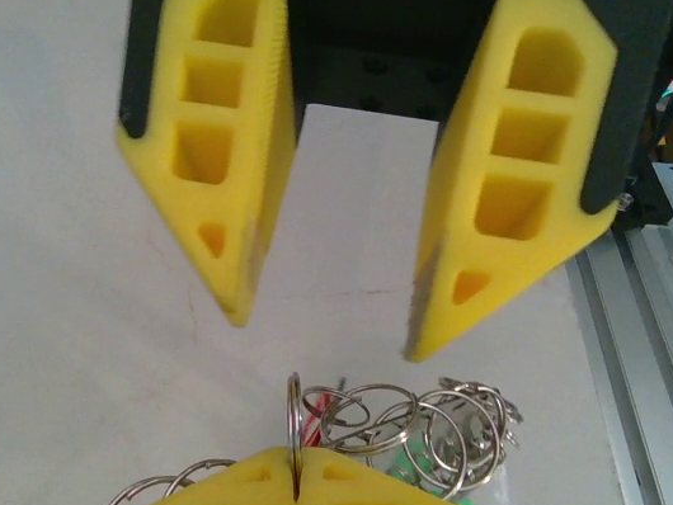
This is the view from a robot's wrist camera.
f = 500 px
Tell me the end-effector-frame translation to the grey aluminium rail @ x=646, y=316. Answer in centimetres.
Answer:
Shift 20.9 centimetres right, 7.0 centimetres down and 19.1 centimetres forward.
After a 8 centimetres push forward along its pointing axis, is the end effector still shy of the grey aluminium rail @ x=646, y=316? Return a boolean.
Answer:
True
